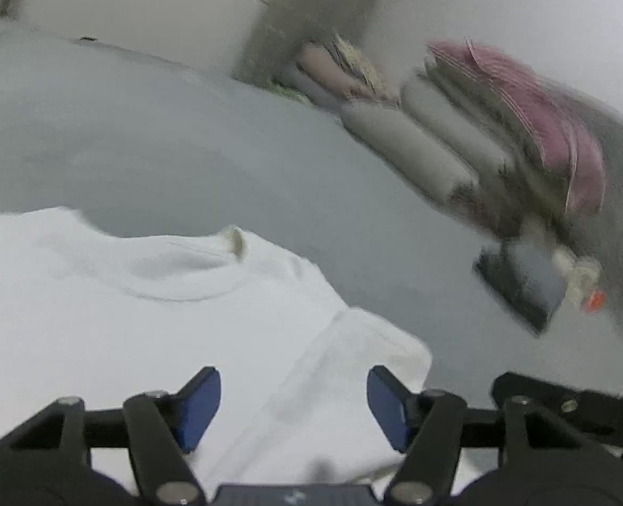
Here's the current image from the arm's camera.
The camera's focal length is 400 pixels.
Operator: How far is it from the white T-shirt @ <115, 320> over to the point at <438, 37> (m)? Tell me briefly.
Robot: 2.371 m
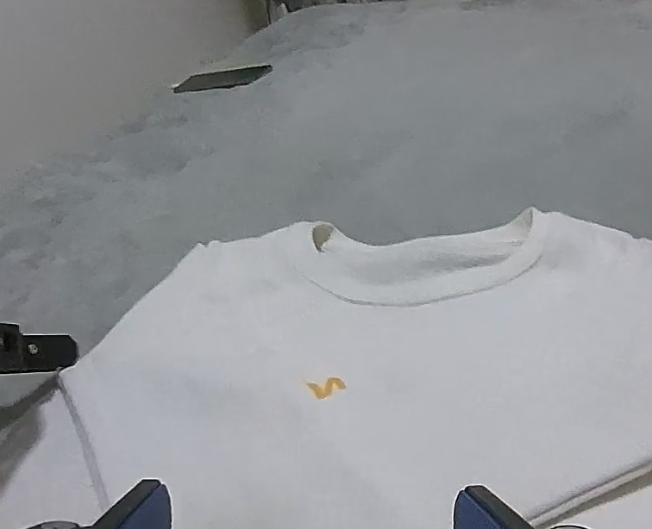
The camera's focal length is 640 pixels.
Operator: How far is it from the grey bed @ <565, 110> over to the white shirt @ <392, 403> (m)? Tell me briefly.
Robot: 0.430 m
